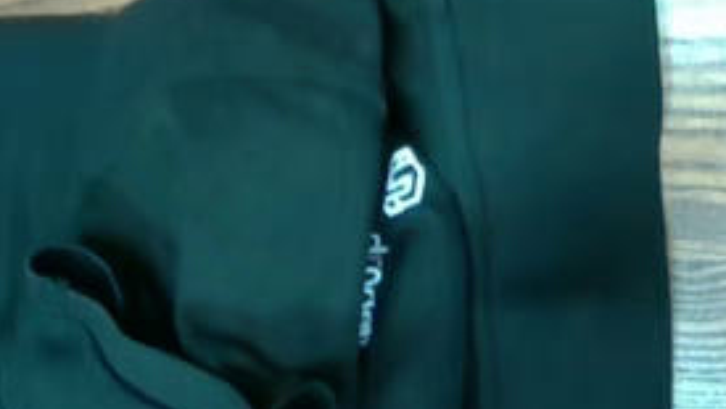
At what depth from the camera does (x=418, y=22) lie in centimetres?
24.2

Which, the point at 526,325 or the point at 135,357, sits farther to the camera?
the point at 526,325

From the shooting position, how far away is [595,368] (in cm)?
26.1

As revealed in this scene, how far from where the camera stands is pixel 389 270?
255 mm

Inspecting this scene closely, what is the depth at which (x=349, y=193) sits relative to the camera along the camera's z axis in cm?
22.6

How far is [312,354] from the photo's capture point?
0.781ft

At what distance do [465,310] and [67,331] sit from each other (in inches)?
4.53

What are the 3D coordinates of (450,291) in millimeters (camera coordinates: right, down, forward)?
(26, 26, 253)

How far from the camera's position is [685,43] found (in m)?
0.241

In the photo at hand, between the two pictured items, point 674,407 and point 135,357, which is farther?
point 674,407

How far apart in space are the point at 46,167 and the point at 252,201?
0.104 meters

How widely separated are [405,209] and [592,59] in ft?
0.226

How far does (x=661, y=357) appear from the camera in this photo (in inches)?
10.10

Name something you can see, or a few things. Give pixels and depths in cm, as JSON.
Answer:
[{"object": "shirt", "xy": [228, 273], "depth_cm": 24.1}]

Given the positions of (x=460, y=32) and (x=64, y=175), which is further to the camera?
(x=64, y=175)

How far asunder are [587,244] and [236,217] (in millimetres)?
104

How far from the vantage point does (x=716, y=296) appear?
250 mm

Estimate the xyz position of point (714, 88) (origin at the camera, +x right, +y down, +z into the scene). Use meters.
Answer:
(0.102, -0.034, 0.240)
